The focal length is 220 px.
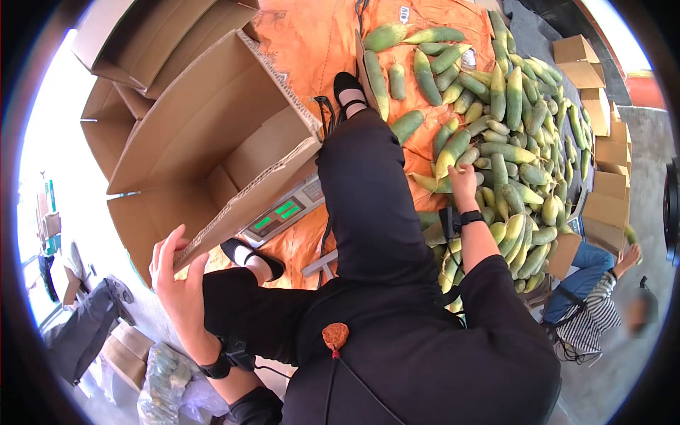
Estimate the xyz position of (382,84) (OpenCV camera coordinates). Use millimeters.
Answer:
(96, -387, 574)

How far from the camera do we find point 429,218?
66.1 cm

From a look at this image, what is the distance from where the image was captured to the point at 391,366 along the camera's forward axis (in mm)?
168

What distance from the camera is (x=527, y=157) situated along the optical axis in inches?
21.41

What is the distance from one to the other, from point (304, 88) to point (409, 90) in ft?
1.110

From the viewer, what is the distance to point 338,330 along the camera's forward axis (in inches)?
10.07

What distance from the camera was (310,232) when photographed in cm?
67.9

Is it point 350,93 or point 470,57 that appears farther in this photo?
point 470,57

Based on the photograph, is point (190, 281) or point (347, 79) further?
point (347, 79)

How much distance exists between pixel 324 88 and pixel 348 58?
0.128 m

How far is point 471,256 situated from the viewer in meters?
0.364

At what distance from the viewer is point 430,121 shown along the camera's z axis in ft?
2.139

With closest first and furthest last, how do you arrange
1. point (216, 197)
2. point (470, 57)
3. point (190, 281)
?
point (190, 281) → point (216, 197) → point (470, 57)

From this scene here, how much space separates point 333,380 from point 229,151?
543 millimetres

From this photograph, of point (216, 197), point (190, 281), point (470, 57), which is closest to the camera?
point (190, 281)

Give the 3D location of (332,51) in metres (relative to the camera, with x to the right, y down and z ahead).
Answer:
(-0.057, -0.519, 0.563)

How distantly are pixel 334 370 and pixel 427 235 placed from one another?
0.535 m

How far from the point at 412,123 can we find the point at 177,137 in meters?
0.597

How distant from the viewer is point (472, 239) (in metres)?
0.375

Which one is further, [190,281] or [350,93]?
[350,93]

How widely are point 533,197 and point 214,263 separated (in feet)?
3.945

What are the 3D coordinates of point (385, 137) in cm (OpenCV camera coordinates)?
(4.4, -9.5, 26.2)

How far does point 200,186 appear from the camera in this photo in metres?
0.515
